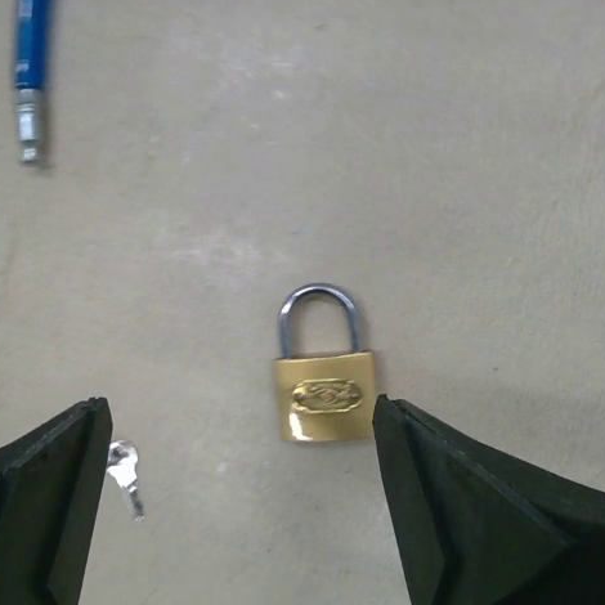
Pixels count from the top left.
If columns are counted from the image's left edge, is the brass padlock's column number minus the key @ [129, 485]'s positive or negative?
Positive.
In a copy of this image mirrored left-to-right, is the brass padlock to the left or right of the key @ [129, 485]?
Left.
Calling sorted(objects, key=lambda o: o.y) on pixel coordinates with y pointing down, which is first, the brass padlock or the key @ [129, 485]?
The brass padlock.
